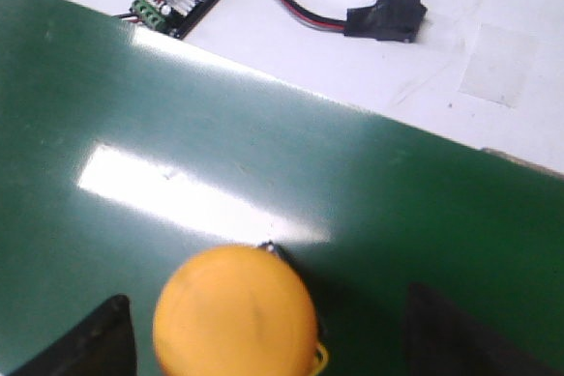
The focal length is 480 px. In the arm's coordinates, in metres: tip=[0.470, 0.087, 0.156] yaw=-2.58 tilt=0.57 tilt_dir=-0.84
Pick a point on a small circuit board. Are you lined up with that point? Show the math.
Small circuit board: at (174, 4)
Spot straight below the gripper: (275, 327)
Error right in the image ~ -0.064 m
Error up in the image ~ 0.169 m
Image right, in the arm's axes = (cos(yaw), sin(yaw)) = (cos(-2.58), sin(-2.58)) = (-0.846, -0.533)
Image up, in the arm's axes = (-sin(yaw), cos(yaw)) = (0.533, -0.846)
Move = error right * image right + error up * image up = -0.064 * (-0.846, -0.533) + 0.169 * (0.533, -0.846) = (0.144, -0.109) m
Target = tip + move = (0.470, 0.087) + (0.144, -0.109) = (0.614, -0.022) m
Distance to move = sqrt(0.144**2 + (-0.109)**2) = 0.181 m
Lined up (within 0.02 m)? 0.181 >= 0.02, so no
